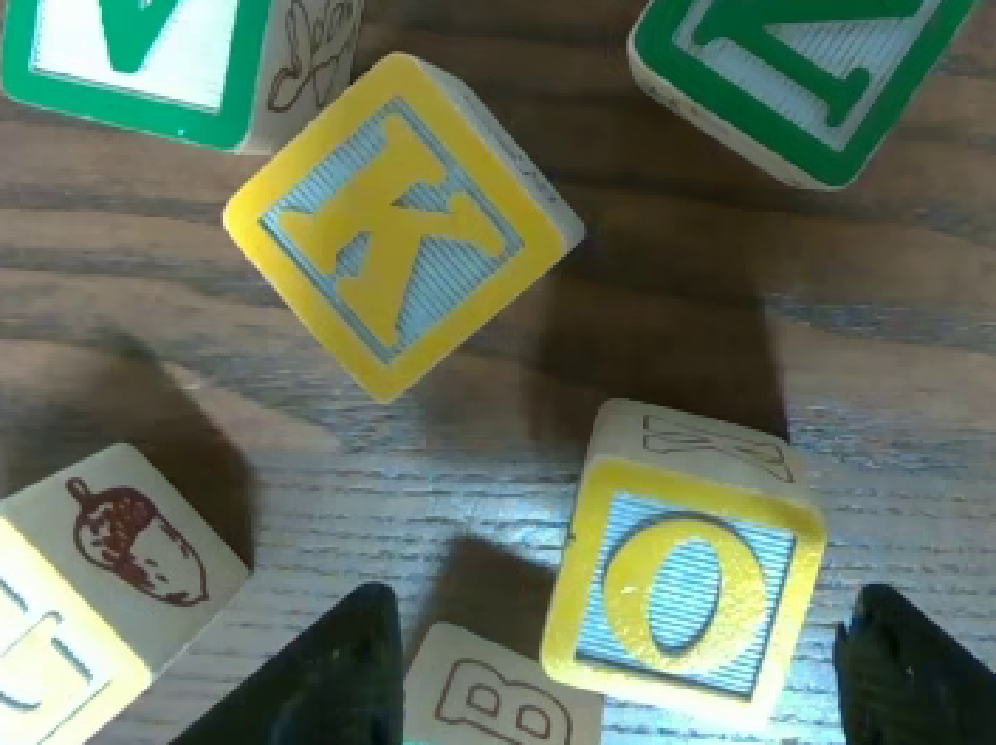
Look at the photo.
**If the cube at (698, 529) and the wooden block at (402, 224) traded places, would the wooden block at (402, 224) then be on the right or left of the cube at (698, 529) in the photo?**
Right

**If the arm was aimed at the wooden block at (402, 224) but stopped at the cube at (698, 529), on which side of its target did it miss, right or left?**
Right

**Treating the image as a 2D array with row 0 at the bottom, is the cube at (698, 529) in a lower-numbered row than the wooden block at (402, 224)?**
Yes

